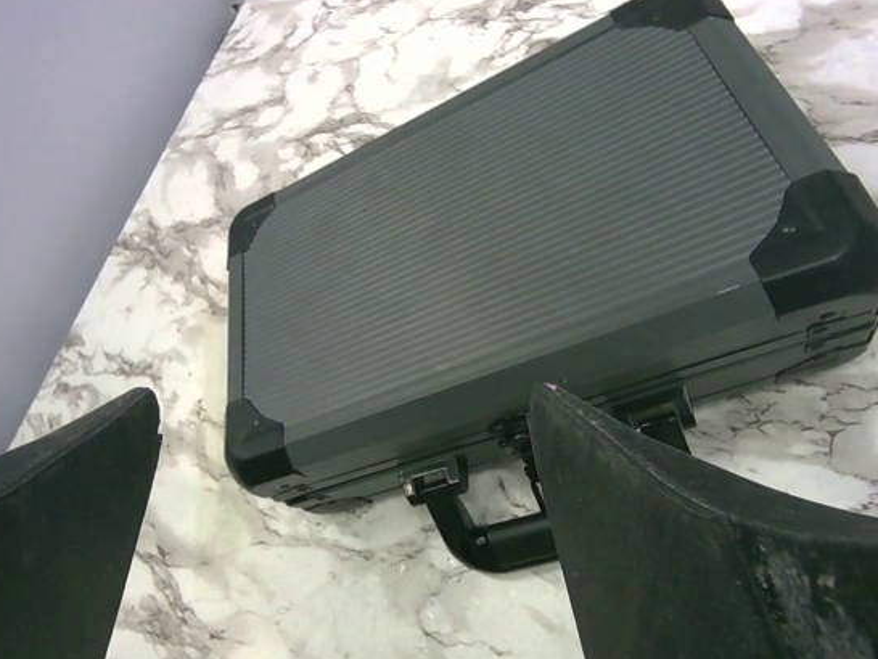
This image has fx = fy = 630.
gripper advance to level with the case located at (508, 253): 15 cm
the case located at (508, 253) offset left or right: right 8 cm
